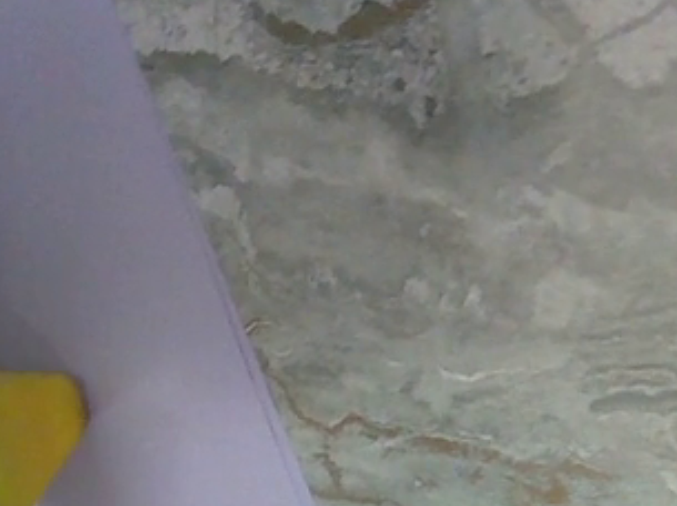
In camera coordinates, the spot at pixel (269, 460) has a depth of 7 in.
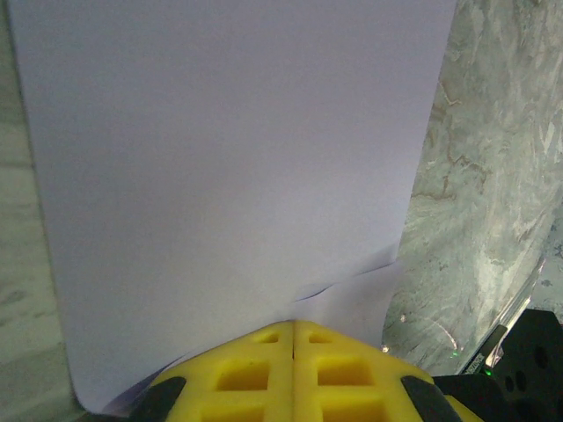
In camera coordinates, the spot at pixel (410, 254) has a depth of 5 in.
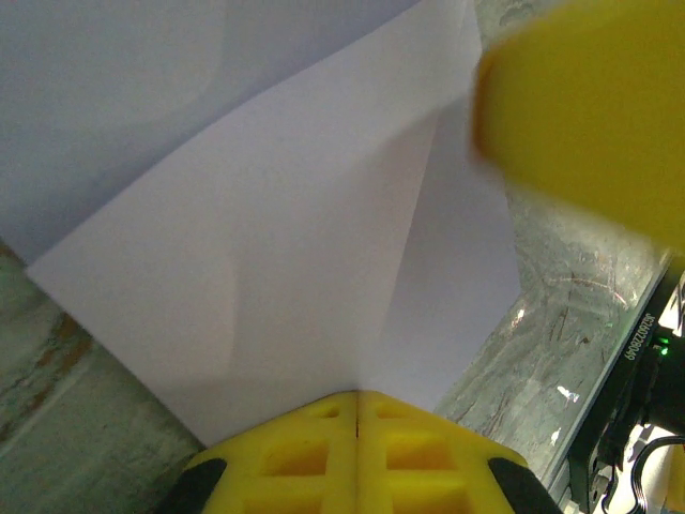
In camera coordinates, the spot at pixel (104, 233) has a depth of 2 in.
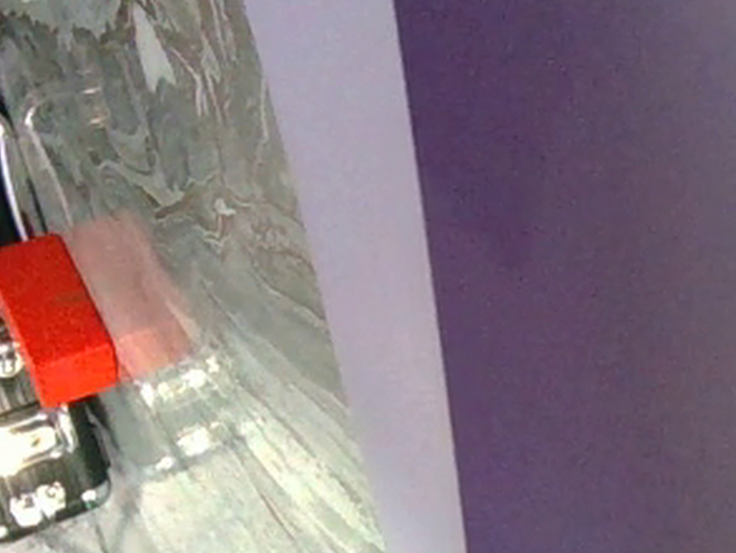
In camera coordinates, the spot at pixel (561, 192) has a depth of 3 in.
